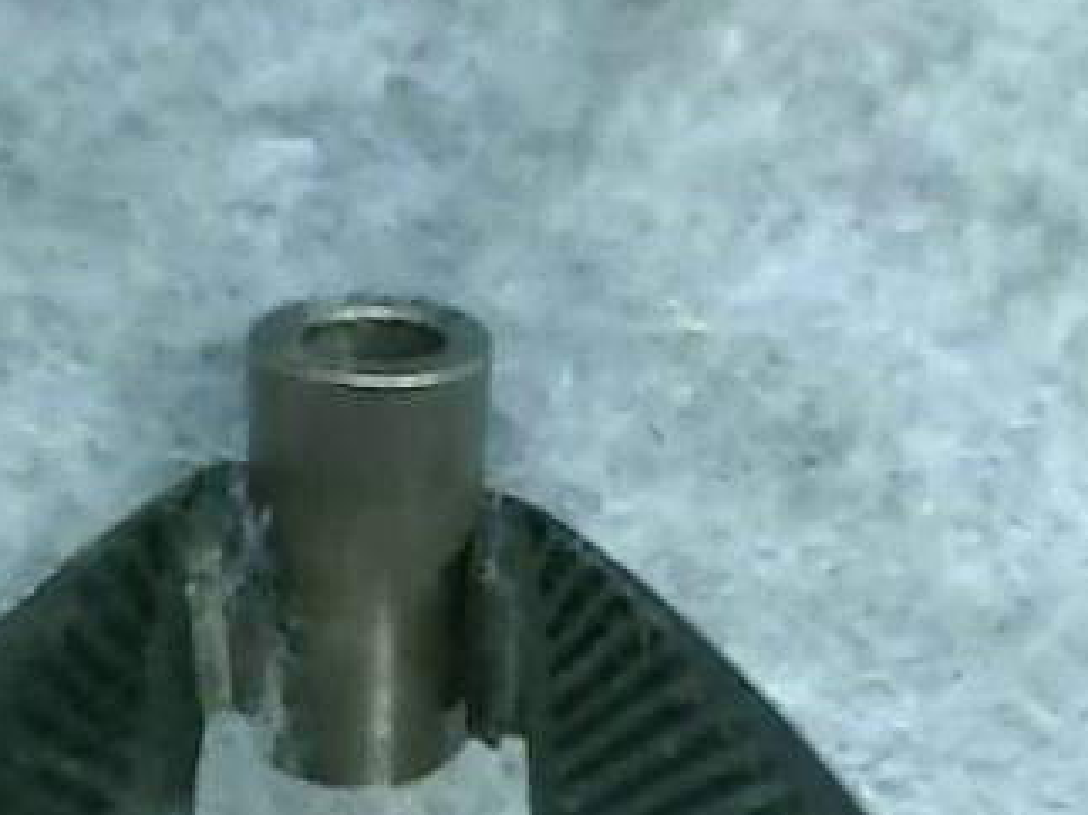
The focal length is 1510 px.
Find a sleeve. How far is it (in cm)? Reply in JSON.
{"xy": [362, 533], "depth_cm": 10.9}
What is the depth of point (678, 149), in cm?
11.3
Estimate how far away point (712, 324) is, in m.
0.117
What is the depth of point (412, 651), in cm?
11.3
